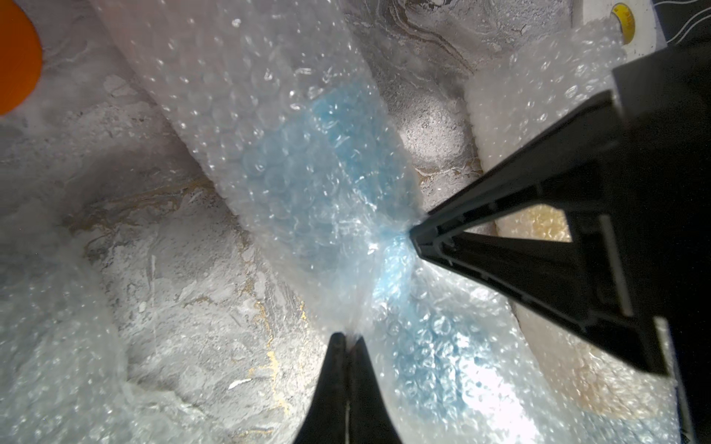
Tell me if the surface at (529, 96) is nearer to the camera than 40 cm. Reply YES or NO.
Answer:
YES.
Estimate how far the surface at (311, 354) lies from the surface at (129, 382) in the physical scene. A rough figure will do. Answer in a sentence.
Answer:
The estimated distance from the surface at (311, 354) to the surface at (129, 382) is 11 cm.
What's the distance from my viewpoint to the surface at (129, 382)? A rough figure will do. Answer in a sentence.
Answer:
From the viewpoint of this photo, the surface at (129, 382) is 15 cm away.
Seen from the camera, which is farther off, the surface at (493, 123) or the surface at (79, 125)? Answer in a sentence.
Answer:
Between the surface at (493, 123) and the surface at (79, 125), the one lying at greater depth is the surface at (493, 123).
